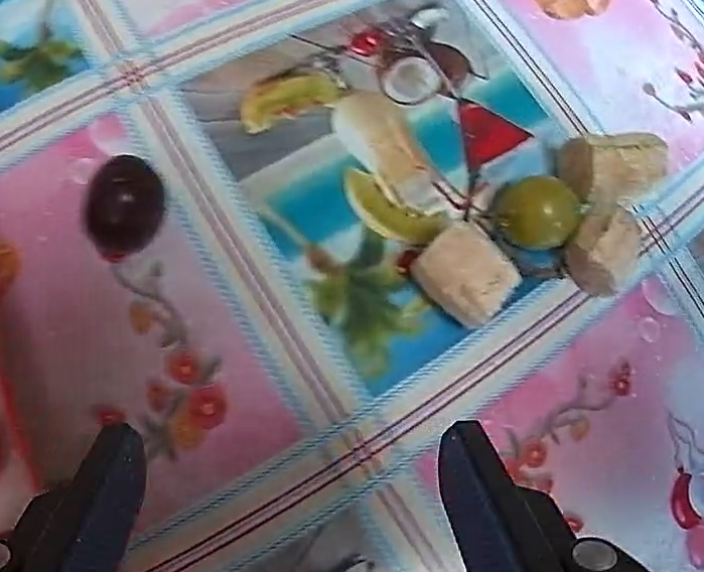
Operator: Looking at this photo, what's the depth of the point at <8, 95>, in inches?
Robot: The depth is 7.5 inches.
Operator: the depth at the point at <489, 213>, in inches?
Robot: It's 8.4 inches away.
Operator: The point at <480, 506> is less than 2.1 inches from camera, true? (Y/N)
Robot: N
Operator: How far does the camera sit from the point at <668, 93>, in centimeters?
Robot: That's 25.6 centimeters.
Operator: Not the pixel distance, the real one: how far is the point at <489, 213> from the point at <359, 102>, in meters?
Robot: My estimate is 0.061 meters.
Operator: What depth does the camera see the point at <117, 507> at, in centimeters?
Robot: I'd estimate 9.6 centimeters.
